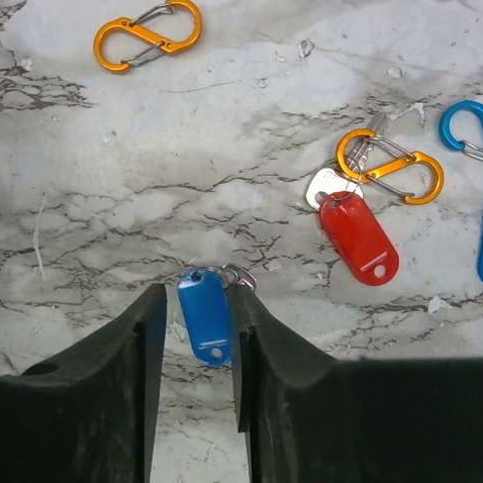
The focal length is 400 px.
(1) As a diptych made by cutting this image in two, which panel omits the red tag at column 356, row 232, right or left?
Solution: Left
(2) If the gripper moved sideways into the red tag at column 356, row 232, which side of the gripper, left or right, would trail behind the contact, as the camera sees it?
Solution: Left
